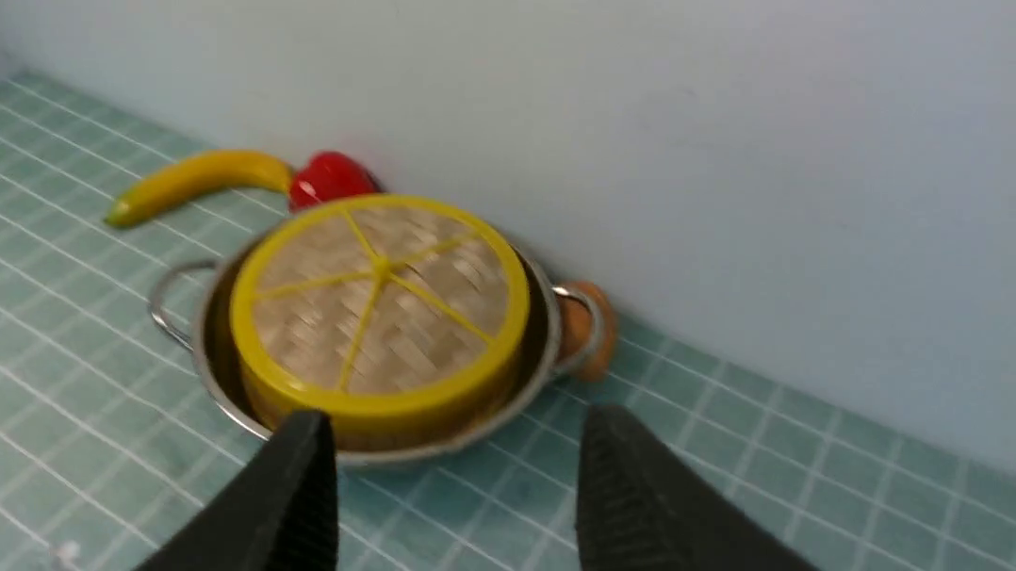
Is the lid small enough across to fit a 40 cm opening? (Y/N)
Y.
